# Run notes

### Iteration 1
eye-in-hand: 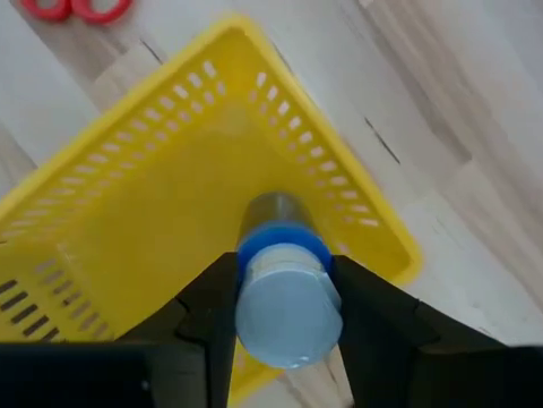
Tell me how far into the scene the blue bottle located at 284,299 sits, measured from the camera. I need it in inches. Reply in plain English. 3.5 inches from the camera.
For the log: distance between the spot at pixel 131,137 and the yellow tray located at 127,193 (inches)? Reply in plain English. Straight line: 1.6 inches.

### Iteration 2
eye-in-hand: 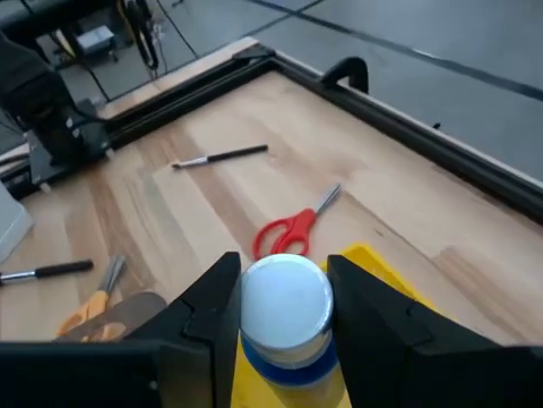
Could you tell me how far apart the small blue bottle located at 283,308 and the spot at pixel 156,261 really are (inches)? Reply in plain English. 13.0 inches
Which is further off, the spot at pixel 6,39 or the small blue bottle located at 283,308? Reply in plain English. My answer is the spot at pixel 6,39.
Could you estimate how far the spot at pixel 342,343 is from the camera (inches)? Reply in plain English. Roughly 3.5 inches.
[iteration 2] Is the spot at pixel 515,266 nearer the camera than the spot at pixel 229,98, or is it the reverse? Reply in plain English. The spot at pixel 515,266 is in front.

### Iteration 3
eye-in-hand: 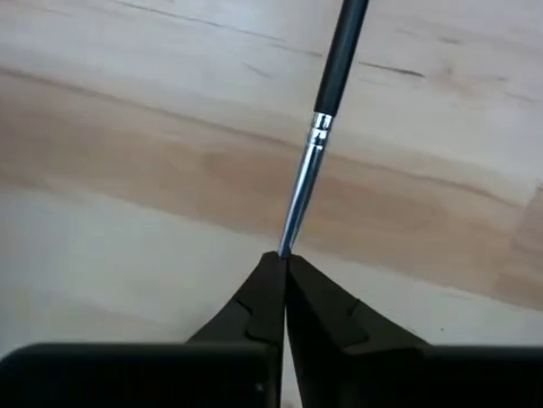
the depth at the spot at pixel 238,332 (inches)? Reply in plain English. Close to 2.4 inches.
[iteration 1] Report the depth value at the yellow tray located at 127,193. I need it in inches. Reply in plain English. Its depth is about 7.2 inches.
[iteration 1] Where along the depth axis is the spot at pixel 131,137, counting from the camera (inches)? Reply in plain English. Depth: 5.9 inches.

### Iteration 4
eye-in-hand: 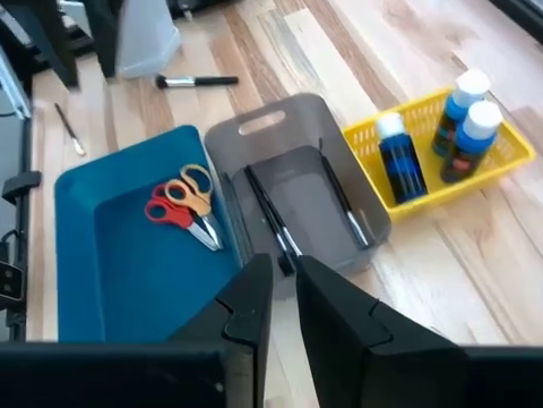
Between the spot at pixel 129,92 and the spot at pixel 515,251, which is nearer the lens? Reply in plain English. The spot at pixel 515,251, it seems.
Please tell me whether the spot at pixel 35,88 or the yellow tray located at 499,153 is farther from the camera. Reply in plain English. Farther: the spot at pixel 35,88
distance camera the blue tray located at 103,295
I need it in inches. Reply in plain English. 16.4 inches.
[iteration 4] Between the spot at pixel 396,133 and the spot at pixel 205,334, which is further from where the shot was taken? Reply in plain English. Probably the spot at pixel 396,133.
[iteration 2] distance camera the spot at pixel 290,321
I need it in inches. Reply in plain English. About 3.7 inches.
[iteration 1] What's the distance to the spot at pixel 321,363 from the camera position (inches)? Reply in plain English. Approximately 7.9 inches.
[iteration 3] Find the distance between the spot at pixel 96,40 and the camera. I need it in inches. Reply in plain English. 4.7 inches or so.
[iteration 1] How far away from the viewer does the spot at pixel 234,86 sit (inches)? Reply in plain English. About 6.6 inches from the camera.
